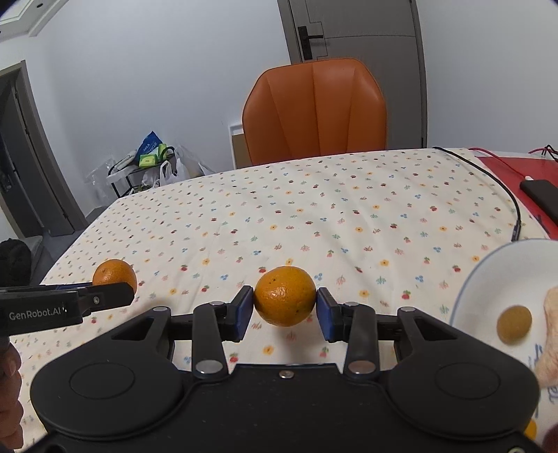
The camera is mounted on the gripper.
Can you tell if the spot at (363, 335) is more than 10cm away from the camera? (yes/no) no
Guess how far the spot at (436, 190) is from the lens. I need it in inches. Approximately 11.2in.
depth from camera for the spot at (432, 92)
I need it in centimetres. 131.3cm.
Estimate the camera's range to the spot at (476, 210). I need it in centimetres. Its depth is about 23.9cm.
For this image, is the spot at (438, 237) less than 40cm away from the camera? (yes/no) yes
